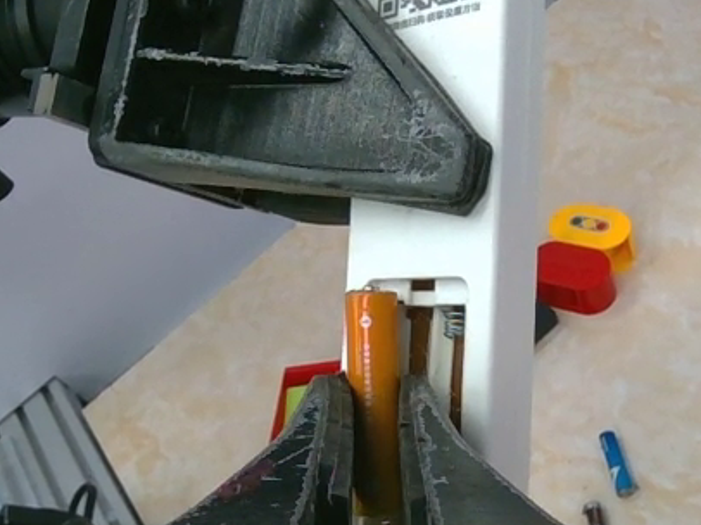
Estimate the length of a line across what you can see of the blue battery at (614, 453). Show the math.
Real span: about 4.2 cm
Edge pixels: (606, 430), (628, 494)
Span in pixels = sqrt((628 - 606)^2 + (494 - 430)^2) = 68 px
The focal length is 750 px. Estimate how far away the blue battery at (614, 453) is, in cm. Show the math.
Distance = focal length * real span / span in pixels = 750 * 4.2 / 68 = 46.3 cm
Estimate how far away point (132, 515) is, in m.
0.585
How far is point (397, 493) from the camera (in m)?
0.130
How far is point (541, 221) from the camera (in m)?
0.620
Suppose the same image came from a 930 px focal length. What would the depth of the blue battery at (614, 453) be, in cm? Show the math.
Distance = focal length * real span / span in pixels = 930 * 4.2 / 68 = 57.4 cm
